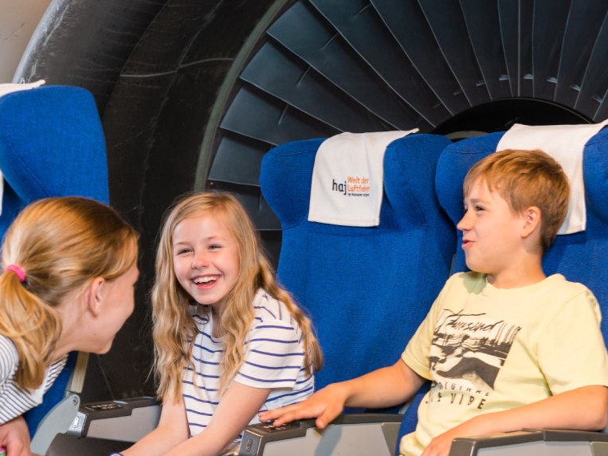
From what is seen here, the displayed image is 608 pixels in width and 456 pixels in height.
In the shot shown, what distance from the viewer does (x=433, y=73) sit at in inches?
131

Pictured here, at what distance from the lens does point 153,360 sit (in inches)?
128

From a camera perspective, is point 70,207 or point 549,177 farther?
point 549,177

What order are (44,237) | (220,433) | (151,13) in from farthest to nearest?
1. (151,13)
2. (220,433)
3. (44,237)

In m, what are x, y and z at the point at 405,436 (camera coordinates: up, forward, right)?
(-0.35, 2.12, 0.17)

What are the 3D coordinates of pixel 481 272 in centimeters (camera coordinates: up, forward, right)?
(-8, 222, 31)

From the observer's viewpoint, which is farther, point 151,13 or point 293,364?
point 151,13

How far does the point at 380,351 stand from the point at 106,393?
39.2 inches

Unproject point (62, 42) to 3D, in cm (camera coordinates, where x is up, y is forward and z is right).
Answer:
(44, 296, -58)

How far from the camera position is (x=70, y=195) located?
1.88 metres

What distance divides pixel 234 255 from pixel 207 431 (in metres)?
0.32

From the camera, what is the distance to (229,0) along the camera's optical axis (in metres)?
3.37

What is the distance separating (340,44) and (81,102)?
158 cm

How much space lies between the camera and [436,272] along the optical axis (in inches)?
95.7

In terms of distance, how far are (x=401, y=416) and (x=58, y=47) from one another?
4.28 ft

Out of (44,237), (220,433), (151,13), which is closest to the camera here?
(44,237)

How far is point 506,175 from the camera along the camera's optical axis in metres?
2.13

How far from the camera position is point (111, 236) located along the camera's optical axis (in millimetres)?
1729

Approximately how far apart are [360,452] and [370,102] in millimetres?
1425

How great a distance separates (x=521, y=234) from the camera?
2.12 meters

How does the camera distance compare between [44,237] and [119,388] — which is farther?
[119,388]

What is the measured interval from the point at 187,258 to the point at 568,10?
54.7 inches

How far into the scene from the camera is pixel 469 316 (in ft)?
7.03
